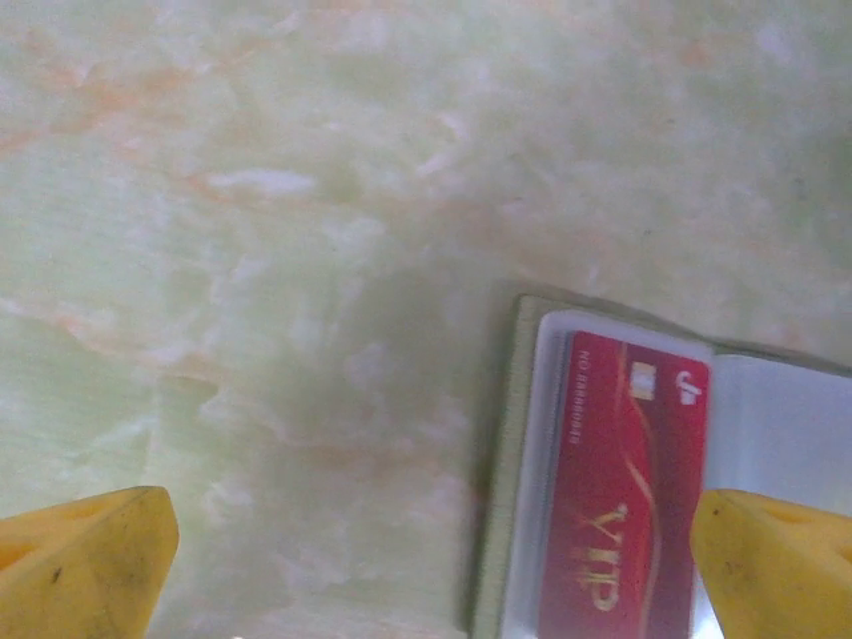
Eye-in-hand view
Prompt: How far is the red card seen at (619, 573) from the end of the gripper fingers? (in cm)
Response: ~8.9 cm

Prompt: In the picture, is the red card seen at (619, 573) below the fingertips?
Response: yes

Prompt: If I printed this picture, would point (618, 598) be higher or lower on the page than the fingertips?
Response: lower

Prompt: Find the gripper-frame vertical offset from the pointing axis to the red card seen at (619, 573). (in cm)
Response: 6.5 cm down

